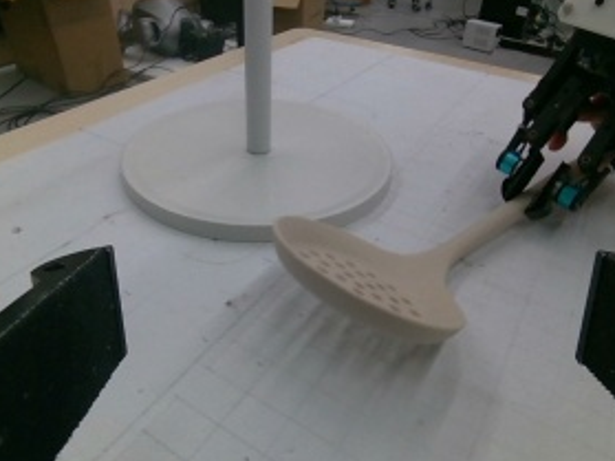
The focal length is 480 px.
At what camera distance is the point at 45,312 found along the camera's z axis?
0.226 ft

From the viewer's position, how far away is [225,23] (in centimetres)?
253.0

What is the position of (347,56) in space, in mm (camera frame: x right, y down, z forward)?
(52, -231, 638)

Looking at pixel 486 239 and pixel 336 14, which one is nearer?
pixel 486 239

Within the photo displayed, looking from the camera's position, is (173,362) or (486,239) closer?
(173,362)

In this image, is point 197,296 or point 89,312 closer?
point 89,312

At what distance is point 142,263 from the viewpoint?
0.278m

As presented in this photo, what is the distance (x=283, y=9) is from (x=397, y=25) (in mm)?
1416

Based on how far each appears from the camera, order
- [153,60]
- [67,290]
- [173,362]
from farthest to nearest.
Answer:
[153,60], [173,362], [67,290]

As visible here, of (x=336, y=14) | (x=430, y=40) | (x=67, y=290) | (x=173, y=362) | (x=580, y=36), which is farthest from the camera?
(x=336, y=14)

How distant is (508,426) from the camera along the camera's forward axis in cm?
20.2

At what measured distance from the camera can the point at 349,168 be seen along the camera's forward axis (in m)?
0.365

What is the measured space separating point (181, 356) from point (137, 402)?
3.0 centimetres

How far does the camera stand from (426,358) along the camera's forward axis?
23.2cm

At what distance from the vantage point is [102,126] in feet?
1.417

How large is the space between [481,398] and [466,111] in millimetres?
367

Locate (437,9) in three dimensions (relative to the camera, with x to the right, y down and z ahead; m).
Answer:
(1.033, -1.754, 3.831)

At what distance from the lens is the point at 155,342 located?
22.9 cm

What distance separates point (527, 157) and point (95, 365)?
32.4cm

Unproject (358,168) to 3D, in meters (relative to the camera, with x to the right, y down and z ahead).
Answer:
(0.038, -0.047, 0.366)

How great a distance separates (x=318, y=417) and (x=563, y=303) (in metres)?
0.162

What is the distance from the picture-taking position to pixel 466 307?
10.42 inches

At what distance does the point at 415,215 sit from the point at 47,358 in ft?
0.987
